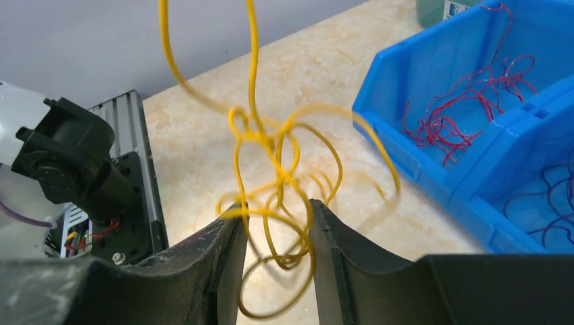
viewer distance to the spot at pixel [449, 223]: 29.5 centimeters
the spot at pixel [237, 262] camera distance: 11.0 centimeters
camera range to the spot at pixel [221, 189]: 38.9 centimeters
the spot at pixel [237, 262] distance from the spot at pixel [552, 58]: 42.7 centimeters
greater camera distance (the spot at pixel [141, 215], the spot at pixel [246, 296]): the spot at pixel [141, 215]
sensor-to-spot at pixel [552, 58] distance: 33.5 centimeters
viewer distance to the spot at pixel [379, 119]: 33.1 centimeters
